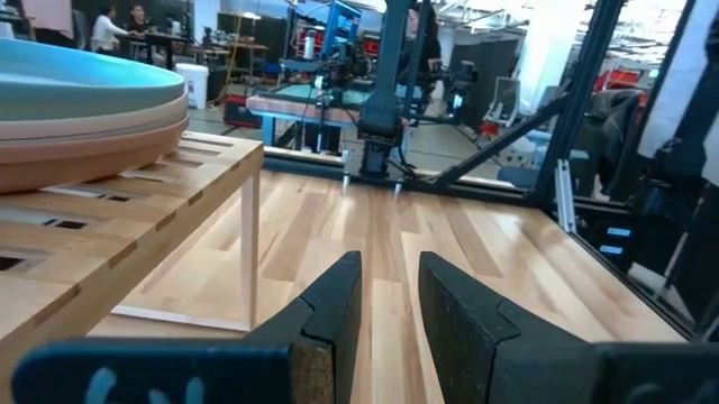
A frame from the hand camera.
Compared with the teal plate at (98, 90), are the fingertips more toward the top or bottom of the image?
bottom
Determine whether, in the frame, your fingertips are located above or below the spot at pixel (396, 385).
above
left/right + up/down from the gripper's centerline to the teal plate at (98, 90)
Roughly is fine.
117mm left, 49mm up
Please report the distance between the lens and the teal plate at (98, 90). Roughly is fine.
roughly 145mm
